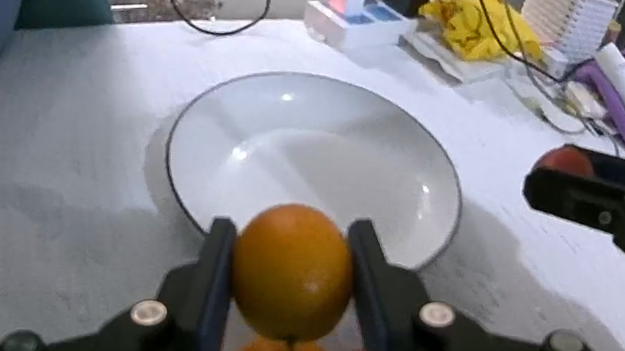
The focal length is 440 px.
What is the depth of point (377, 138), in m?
0.30
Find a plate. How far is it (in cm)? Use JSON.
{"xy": [262, 142], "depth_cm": 29.0}
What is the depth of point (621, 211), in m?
0.12
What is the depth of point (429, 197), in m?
0.26
